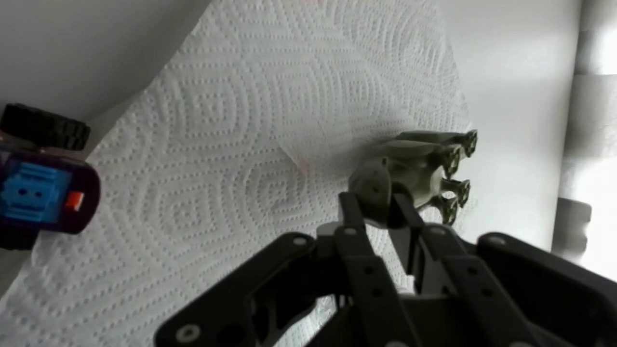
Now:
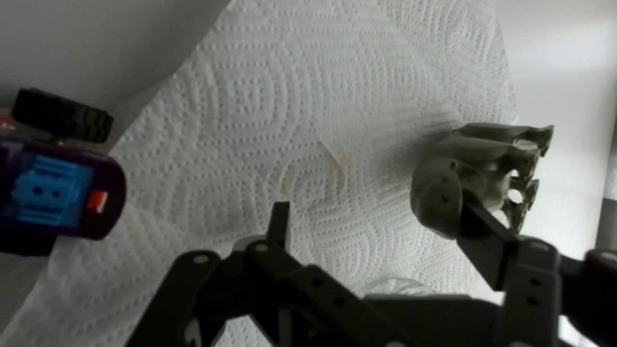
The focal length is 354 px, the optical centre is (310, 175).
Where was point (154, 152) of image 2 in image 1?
[127, 158]
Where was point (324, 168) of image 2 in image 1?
[285, 172]
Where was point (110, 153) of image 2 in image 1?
[86, 159]
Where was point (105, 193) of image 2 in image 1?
[82, 193]
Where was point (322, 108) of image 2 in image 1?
[282, 118]
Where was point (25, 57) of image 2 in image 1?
[11, 75]
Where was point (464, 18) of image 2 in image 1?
[416, 35]
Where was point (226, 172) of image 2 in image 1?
[193, 175]
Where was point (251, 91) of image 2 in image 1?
[215, 104]
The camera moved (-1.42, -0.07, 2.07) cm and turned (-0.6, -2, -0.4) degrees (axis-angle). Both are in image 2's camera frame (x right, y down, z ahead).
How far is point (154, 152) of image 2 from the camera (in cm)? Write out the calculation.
In image 1: (127, 158)
Lens distortion: small
Corrected for the turn = (127, 158) rotated by (0.6, 2, 0.4) degrees = (142, 153)
Parallax in x = 142 - 154 = -12 px
Pixels from centre = 142 - 310 = -168 px
Depth = (focal length * move right - pixels from centre * move ahead) / parallax = (354 * (-1.42) - (-168) * 2.07) / (-12) = (-502.68 - (-347.76)) / (-12) = -154.92 / (-12) = 12.9 cm
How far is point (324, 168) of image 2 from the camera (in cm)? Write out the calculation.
In image 1: (285, 172)
Lens distortion: small
Corrected for the turn = (285, 172) rotated by (0.6, 2, 0.4) degrees = (297, 168)
Parallax in x = 297 - 324 = -27 px
Pixels from centre = 297 - 310 = -13 px
Depth = (focal length * move right - pixels from centre * move ahead) / parallax = (354 * (-1.42) - (-13) * 2.07) / (-27) = (-502.68 - (-26.91)) / (-27) = -475.77 / (-27) = 17.6 cm
